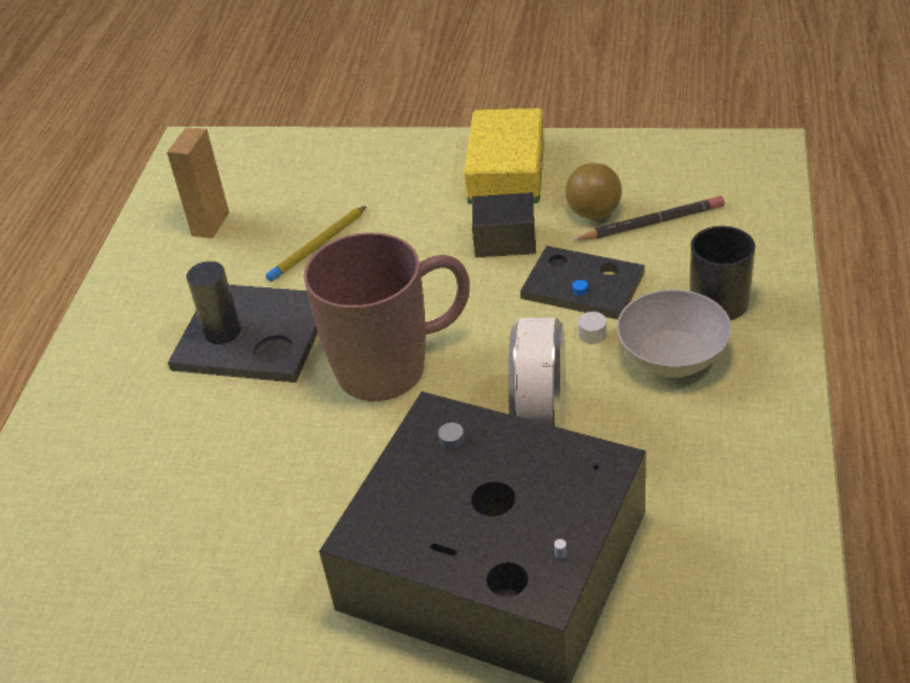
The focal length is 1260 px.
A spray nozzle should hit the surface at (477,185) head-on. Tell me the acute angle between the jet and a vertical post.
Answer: 90 deg
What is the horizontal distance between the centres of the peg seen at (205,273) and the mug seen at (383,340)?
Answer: 13.6 cm
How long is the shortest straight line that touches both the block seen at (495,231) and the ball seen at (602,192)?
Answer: 2.8 cm
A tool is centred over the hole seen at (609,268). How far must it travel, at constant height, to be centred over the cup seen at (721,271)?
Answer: 9.2 cm
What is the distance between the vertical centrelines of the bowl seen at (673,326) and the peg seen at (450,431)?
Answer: 20.7 cm
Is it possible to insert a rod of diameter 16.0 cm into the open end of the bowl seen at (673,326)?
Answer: nope
